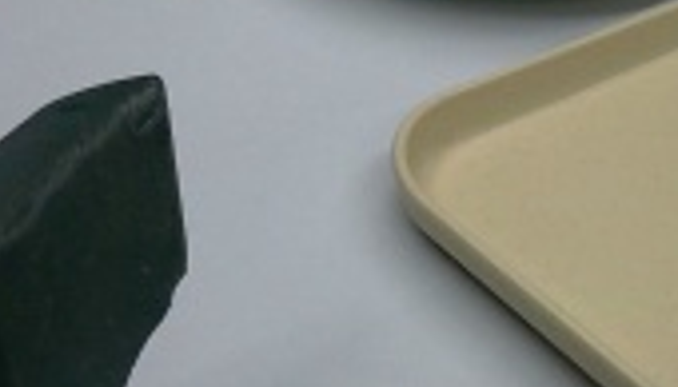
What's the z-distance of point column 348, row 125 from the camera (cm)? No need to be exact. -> 23 cm
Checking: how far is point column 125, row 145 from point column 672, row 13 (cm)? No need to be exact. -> 21 cm
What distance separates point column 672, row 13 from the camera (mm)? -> 254 mm
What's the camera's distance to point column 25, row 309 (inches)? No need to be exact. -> 3 in
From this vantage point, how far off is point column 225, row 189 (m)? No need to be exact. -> 0.21 m
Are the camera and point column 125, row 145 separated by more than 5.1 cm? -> yes
